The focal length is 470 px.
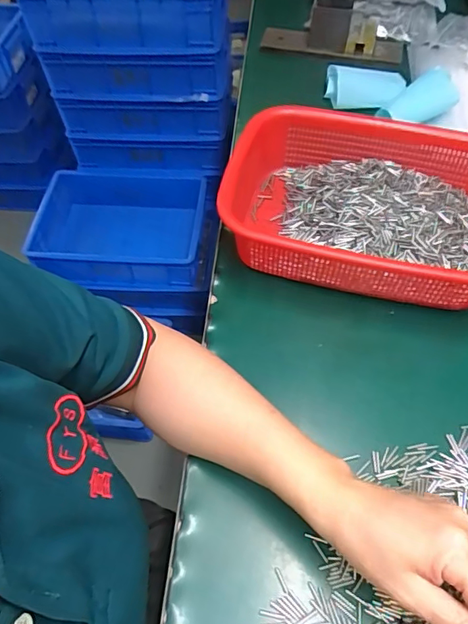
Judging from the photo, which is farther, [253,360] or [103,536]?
[253,360]

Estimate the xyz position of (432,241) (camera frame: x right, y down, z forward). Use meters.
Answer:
(0.199, -0.070, 0.472)

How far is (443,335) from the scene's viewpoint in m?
0.45

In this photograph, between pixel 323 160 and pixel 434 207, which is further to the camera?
pixel 323 160

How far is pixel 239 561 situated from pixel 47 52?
108.1 centimetres

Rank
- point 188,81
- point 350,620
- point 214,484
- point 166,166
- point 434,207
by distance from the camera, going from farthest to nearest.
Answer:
1. point 166,166
2. point 188,81
3. point 434,207
4. point 214,484
5. point 350,620

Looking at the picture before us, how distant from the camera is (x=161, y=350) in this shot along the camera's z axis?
37.4 centimetres

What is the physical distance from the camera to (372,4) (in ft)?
2.45

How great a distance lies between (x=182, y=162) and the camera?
122.9cm

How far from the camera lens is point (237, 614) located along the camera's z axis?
1.044 ft

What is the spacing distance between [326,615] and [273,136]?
0.46 metres

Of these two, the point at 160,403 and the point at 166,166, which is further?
the point at 166,166

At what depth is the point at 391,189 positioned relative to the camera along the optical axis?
1.671ft

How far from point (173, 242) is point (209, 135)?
0.976ft

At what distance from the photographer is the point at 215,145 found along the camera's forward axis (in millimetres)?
1184

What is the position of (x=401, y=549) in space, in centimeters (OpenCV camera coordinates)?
(9.3, 13.1, 25.2)

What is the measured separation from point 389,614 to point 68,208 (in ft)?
4.16

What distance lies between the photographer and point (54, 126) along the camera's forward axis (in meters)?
1.50

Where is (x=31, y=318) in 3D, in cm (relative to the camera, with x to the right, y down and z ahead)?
(-12.1, 0.5, 28.1)

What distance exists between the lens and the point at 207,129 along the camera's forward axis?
114.9 cm

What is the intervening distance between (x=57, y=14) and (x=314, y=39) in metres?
0.56

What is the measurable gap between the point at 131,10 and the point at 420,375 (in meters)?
0.91

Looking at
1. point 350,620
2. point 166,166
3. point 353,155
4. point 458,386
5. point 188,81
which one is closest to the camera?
point 350,620
